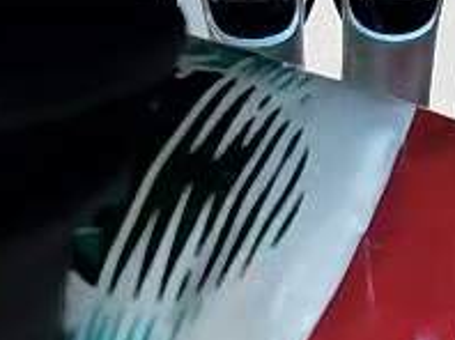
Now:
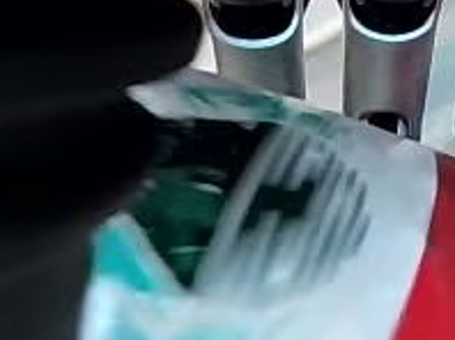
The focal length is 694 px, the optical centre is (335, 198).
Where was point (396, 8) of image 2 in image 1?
on the gripper
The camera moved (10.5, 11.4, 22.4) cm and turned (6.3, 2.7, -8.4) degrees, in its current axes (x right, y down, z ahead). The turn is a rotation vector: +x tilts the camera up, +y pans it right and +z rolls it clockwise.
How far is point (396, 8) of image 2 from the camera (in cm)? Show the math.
Match in image 1: it moves with the camera, so can't triangulate
Estimated depth ≈ 13.9 cm
